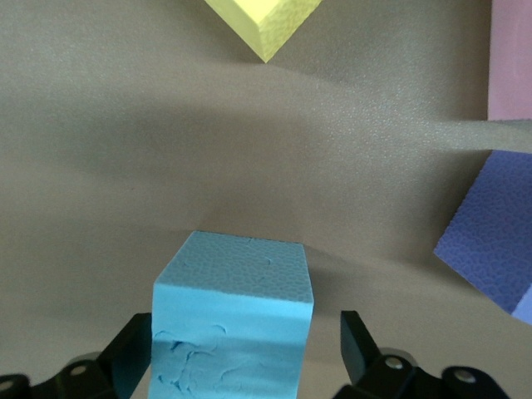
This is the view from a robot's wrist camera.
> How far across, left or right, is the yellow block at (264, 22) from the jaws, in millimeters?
right: 9
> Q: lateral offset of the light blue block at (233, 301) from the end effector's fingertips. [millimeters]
left: 2
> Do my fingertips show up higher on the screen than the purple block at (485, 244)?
no
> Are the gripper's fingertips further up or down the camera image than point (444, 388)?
up
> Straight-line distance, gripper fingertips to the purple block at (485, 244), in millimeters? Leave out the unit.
115
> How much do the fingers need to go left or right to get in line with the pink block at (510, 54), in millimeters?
right: 113
